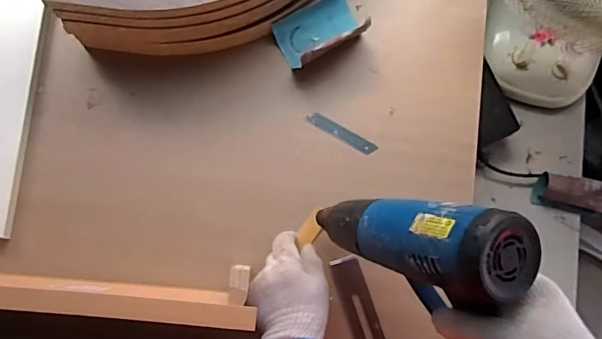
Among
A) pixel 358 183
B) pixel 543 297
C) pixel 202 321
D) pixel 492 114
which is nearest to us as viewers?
pixel 543 297

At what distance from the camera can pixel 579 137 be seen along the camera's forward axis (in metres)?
0.90

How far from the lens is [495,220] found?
357mm

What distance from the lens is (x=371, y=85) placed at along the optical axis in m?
0.67

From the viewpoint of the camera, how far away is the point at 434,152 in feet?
2.15

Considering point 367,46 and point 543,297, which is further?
point 367,46

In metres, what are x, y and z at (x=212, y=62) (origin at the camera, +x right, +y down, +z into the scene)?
(-0.126, -0.149, 0.666)

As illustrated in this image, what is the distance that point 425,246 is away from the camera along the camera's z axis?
388 millimetres

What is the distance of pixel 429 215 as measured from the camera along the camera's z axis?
401mm

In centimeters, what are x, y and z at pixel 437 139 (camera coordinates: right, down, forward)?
(18.0, -3.9, 65.8)

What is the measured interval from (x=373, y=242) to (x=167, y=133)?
35.5cm

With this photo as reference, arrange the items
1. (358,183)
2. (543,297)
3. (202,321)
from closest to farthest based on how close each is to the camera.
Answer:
(543,297), (202,321), (358,183)

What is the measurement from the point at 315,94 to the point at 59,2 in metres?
0.34

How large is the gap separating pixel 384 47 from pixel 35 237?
1.756 feet

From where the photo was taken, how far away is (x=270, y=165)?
661 millimetres

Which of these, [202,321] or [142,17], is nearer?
[202,321]

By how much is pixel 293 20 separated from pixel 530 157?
0.50 meters

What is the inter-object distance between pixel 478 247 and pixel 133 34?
46.6 cm

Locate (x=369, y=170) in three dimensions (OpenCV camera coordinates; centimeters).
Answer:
(9.0, 0.3, 64.6)

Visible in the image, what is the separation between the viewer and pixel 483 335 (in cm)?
38.3

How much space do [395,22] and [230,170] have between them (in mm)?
308

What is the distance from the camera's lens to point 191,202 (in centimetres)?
65.9

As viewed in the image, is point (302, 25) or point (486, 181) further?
point (486, 181)
